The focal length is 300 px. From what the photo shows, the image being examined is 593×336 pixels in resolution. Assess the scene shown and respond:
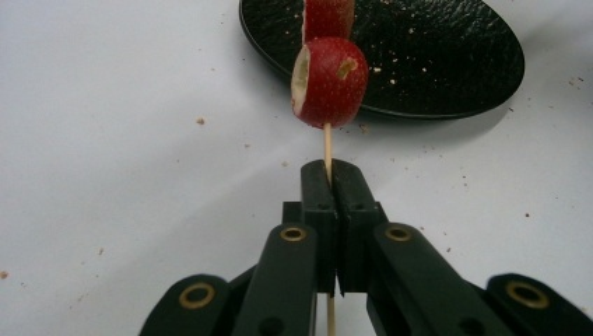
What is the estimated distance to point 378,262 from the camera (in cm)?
6.8

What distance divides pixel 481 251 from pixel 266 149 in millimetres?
122

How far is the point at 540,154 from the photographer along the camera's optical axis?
0.628 feet

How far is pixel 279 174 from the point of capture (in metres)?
0.162

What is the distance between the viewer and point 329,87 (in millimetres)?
93

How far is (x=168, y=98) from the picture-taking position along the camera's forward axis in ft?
0.606

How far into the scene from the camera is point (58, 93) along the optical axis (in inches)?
7.02

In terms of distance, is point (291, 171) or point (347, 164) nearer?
point (347, 164)

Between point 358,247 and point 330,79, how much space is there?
50mm

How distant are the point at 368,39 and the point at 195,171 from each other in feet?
0.533

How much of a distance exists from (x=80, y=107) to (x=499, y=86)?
0.258 metres

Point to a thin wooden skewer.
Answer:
[327, 146]

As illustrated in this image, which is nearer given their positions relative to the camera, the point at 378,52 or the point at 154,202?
the point at 154,202

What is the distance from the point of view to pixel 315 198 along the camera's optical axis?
8.4 centimetres

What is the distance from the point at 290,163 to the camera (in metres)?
0.167

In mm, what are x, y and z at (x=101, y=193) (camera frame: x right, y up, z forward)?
(-94, -12, 145)

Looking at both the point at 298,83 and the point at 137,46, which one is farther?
the point at 137,46

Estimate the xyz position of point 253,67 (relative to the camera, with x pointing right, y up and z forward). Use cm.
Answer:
(-3.0, 6.9, 21.0)
